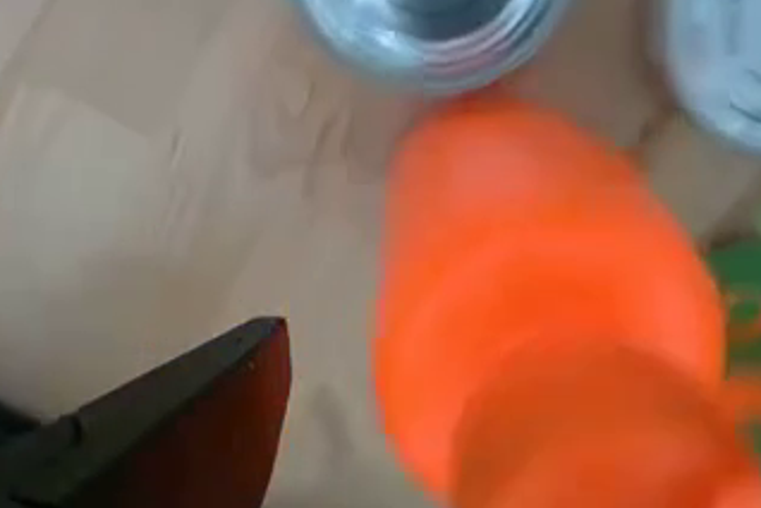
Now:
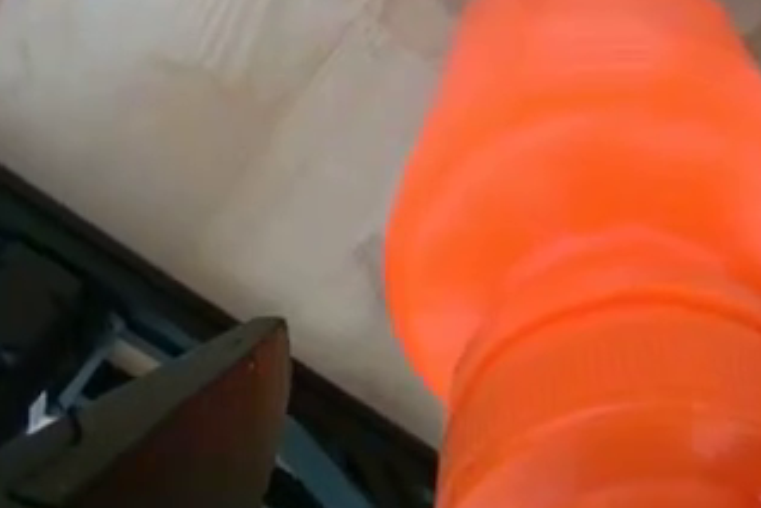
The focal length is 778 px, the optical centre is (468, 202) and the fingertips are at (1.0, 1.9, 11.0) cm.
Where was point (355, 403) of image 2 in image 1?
out of view
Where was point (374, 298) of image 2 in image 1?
[333, 447]
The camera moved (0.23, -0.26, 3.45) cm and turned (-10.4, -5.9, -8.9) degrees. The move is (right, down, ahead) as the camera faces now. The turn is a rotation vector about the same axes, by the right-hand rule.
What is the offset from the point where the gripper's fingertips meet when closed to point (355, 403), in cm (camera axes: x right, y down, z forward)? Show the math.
Match in image 1: out of view, so can't triangulate
Depth by eye ≈ 31.1 cm
Right of the camera = (x - centre x) × depth / focal length = (355 - 468) × 31.1 / 778 = -4.5 cm
Down from the camera = (y - centre y) × depth / focal length = (403 - 202) × 31.1 / 778 = 8.0 cm
Offset = (right, down, depth) - fingertips = (-4.5, 8.0, 31.1) - (1.0, 1.9, 11.0) = (-5.5, 6.1, 20.1) cm
Would closing now pinch that exact spot? no
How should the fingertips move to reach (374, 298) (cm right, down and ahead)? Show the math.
Match in image 1: (333, 447)
Lens distortion: small, but the shift is too small to rely on once the turn is undone
Depth by eye ≈ 29.1 cm
Right of the camera = (x - centre x) × depth / focal length = (374 - 468) × 29.1 / 778 = -3.5 cm
Down from the camera = (y - centre y) × depth / focal length = (298 - 202) × 29.1 / 778 = 3.6 cm
Offset = (right, down, depth) - fingertips = (-3.5, 3.6, 29.1) - (1.0, 1.9, 11.0) = (-4.5, 1.7, 18.1) cm
Would closing now pinch that exact spot? no
